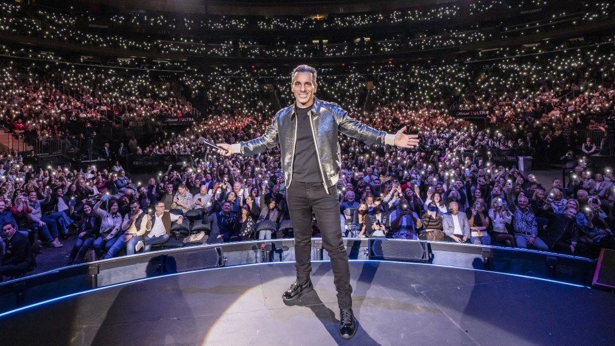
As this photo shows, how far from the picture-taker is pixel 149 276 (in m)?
3.12

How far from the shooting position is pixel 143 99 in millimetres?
20312

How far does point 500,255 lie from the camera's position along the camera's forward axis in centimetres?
311

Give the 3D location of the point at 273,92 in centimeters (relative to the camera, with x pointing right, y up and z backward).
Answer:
(-236, 559, -2506)

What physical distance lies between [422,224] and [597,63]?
18255 mm

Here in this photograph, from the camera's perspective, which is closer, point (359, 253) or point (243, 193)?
point (359, 253)

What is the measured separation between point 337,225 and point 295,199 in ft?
1.06

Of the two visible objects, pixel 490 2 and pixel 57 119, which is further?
pixel 490 2

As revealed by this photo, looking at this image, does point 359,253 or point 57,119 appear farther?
point 57,119

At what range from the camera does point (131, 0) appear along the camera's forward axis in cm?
2373

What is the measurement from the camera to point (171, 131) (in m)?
19.0

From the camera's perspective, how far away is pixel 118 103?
18.6 m

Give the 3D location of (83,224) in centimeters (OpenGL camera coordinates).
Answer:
(-401, -93, -643)

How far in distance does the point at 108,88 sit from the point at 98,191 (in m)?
13.6

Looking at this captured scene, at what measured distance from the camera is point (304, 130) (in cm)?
231

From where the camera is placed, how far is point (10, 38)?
17.4 metres

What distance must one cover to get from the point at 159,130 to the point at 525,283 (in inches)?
729

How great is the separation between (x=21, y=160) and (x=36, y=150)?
2.13 meters

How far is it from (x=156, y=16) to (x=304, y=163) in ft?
89.0

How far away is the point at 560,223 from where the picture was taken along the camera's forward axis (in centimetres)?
536

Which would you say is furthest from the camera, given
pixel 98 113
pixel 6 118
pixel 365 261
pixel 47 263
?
pixel 98 113

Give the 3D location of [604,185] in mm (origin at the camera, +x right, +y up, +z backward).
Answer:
(5710, -237, -6914)

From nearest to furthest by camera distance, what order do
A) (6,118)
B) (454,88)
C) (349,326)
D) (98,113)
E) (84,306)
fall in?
(349,326)
(84,306)
(6,118)
(98,113)
(454,88)
